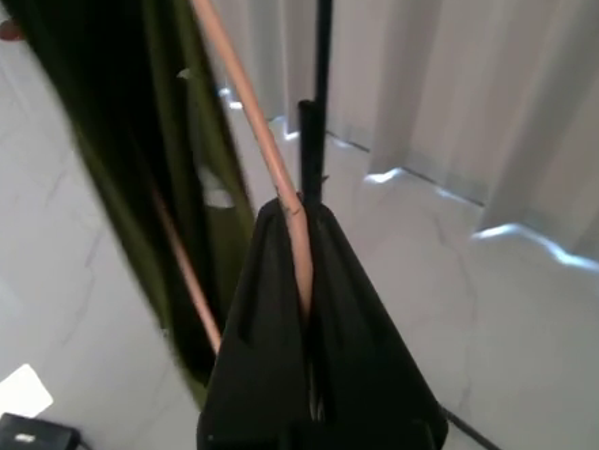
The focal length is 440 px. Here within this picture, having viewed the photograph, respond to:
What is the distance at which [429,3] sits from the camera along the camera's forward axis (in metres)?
1.166

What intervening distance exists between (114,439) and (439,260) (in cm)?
101.2

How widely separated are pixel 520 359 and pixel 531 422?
0.153m

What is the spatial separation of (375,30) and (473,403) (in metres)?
1.029

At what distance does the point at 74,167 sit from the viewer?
1633 millimetres

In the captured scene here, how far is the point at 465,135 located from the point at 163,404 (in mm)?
1127

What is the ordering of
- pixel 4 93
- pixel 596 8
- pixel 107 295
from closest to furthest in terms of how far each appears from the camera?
pixel 596 8
pixel 107 295
pixel 4 93

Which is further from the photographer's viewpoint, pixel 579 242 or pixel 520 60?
pixel 579 242

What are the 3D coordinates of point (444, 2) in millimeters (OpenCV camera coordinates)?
(368, -569, 1150)

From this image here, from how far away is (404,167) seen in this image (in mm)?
1579

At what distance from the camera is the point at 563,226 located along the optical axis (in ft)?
4.350

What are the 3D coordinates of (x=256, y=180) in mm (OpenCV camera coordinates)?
(-160, -162, 1585)

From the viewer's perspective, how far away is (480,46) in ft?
3.809

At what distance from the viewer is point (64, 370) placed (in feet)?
3.635

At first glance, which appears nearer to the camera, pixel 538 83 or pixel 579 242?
pixel 538 83

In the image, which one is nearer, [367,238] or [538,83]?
[538,83]

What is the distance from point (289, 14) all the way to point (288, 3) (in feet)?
0.118

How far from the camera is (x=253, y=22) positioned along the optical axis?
4.907ft

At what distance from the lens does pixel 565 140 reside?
3.867 feet

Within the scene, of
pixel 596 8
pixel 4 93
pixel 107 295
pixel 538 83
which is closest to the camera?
pixel 596 8

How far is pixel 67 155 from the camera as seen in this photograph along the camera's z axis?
1675 millimetres

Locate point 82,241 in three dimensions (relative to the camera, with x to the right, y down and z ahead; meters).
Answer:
(-0.727, 0.055, 1.401)

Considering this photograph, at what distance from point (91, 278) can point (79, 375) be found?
31.9 cm
